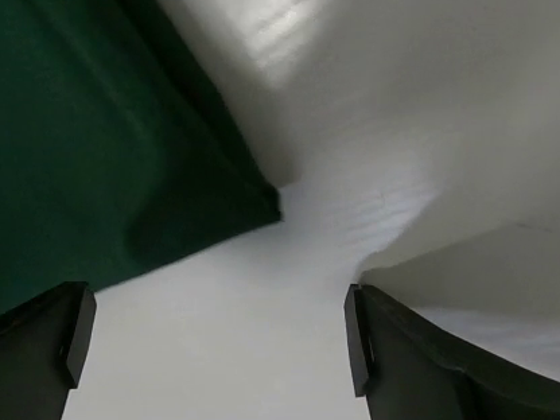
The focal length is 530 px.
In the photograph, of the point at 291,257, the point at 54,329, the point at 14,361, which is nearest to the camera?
the point at 14,361

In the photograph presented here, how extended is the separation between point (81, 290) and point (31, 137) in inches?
2.05

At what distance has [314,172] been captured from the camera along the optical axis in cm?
13.3

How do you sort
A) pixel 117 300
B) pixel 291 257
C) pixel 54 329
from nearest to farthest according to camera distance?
pixel 54 329 < pixel 291 257 < pixel 117 300

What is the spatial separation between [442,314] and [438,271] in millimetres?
14

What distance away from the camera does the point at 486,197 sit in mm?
118

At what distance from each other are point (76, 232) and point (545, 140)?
14.2cm

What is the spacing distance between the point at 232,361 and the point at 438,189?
108 millimetres

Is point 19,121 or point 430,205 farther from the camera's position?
point 19,121

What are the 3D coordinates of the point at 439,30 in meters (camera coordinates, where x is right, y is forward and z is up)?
(0.030, 0.104, 0.034)

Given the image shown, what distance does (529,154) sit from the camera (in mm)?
110

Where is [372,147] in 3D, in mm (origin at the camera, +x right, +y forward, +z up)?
(21, 123, 14)

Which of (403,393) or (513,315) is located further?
(513,315)

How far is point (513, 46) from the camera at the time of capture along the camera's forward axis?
0.100 metres

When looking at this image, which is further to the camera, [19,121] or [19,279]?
[19,279]

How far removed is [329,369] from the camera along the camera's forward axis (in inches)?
6.79

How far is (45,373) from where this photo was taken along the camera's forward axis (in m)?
0.116

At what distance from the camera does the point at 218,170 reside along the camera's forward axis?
0.140 meters

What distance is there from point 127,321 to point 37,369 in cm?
9.9

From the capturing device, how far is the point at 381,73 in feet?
0.371

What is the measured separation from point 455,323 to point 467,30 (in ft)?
0.246

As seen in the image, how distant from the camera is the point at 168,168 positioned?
14.4cm

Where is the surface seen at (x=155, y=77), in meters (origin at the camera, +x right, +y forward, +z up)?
(-0.031, 0.130, 0.033)
